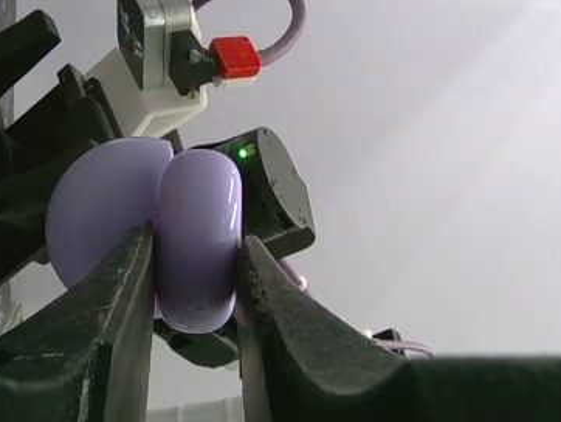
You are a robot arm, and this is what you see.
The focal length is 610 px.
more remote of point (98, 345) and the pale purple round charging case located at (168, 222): pale purple round charging case located at (168, 222)
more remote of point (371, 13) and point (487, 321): point (487, 321)
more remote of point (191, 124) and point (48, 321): point (191, 124)
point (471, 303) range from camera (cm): 98.0
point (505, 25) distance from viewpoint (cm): 88.5
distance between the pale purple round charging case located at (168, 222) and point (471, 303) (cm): 91.1
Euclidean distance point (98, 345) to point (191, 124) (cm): 76.5
